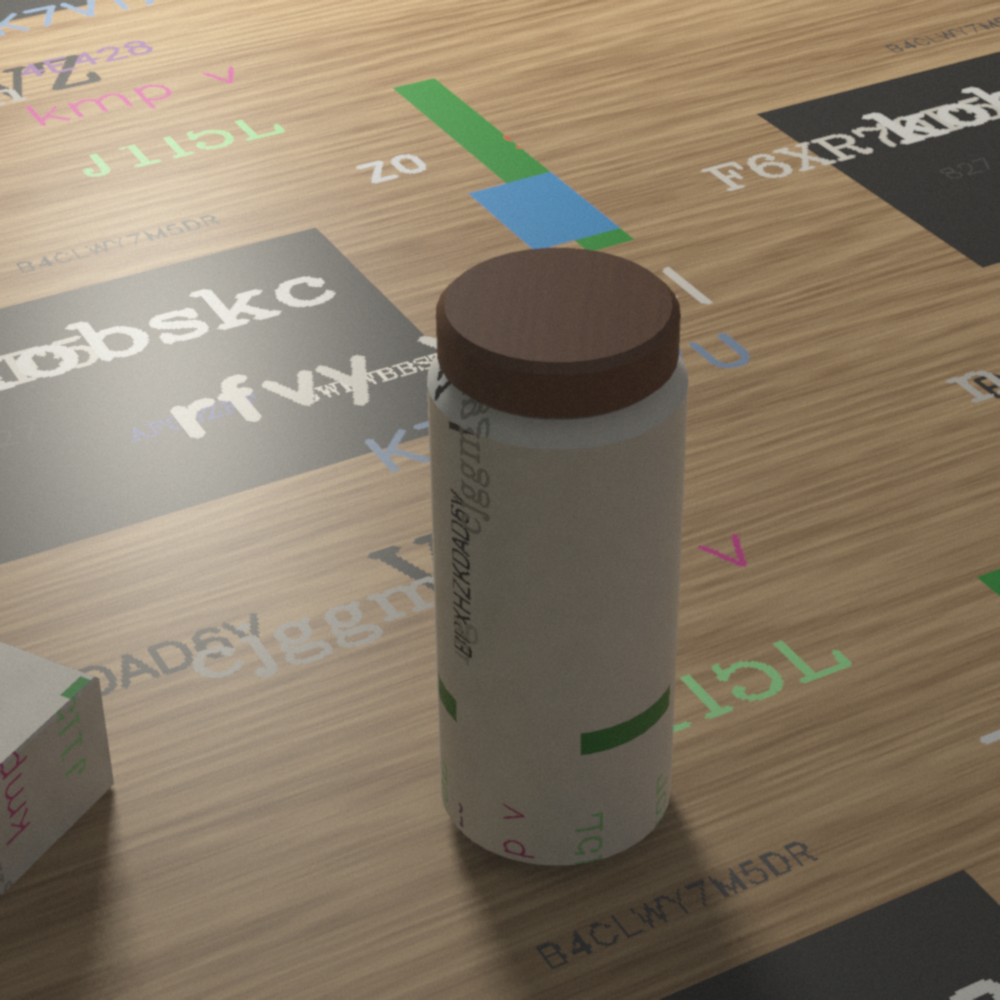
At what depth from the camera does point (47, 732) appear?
1.901 feet

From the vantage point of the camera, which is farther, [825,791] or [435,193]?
[435,193]

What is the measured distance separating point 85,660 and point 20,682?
0.223ft

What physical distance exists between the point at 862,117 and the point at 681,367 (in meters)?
0.446

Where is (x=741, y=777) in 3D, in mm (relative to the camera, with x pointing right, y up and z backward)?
(65, -75, -616)

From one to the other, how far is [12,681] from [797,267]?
0.369 metres

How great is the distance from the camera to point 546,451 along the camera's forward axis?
0.509 m

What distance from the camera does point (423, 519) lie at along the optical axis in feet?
2.347

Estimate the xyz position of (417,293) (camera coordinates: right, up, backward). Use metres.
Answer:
(-0.030, 0.075, -0.831)

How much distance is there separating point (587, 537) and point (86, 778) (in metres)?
0.164

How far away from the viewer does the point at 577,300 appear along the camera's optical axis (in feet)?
1.713

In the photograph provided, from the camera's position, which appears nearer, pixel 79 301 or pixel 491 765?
pixel 491 765

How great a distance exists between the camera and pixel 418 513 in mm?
718

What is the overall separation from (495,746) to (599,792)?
2.9 centimetres

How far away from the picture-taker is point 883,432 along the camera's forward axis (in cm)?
75.3

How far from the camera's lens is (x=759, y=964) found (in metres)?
0.560

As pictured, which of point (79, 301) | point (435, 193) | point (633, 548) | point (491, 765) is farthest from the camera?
point (435, 193)

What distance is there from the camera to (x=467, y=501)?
527 millimetres

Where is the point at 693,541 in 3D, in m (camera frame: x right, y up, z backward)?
(0.059, -0.013, -0.704)

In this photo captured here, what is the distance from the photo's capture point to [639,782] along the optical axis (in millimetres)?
575

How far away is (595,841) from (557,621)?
0.072m

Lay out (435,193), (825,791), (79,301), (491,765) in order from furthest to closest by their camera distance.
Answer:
(435,193) > (79,301) > (825,791) > (491,765)

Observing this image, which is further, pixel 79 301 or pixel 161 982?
pixel 79 301
